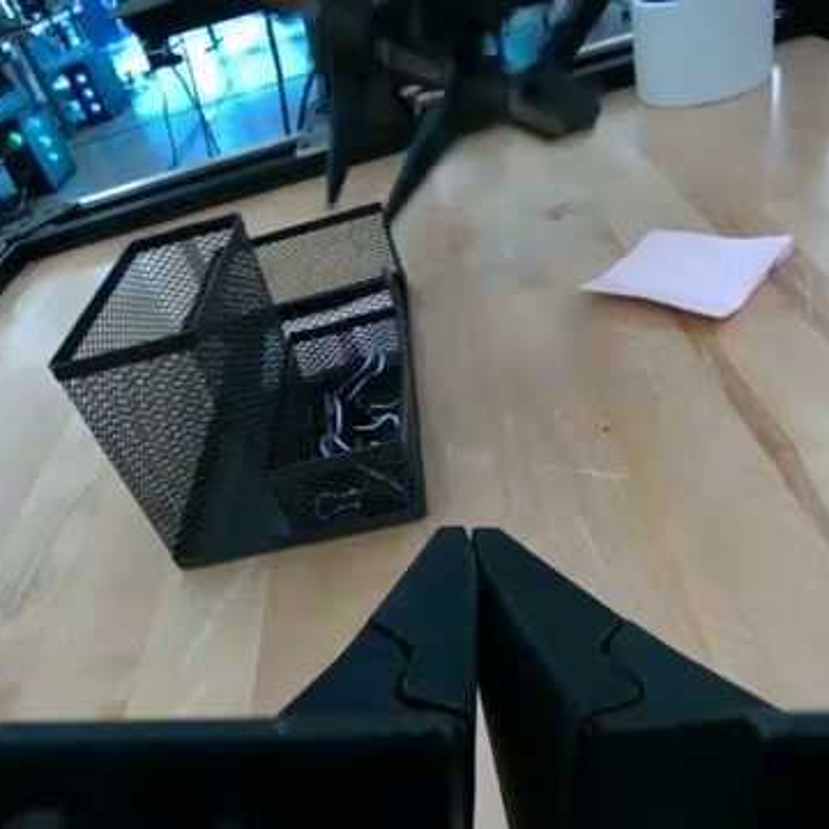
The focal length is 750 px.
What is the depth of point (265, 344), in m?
0.325
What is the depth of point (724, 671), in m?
0.202
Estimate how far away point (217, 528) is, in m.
0.298
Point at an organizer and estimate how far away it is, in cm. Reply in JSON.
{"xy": [263, 392], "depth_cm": 31.0}
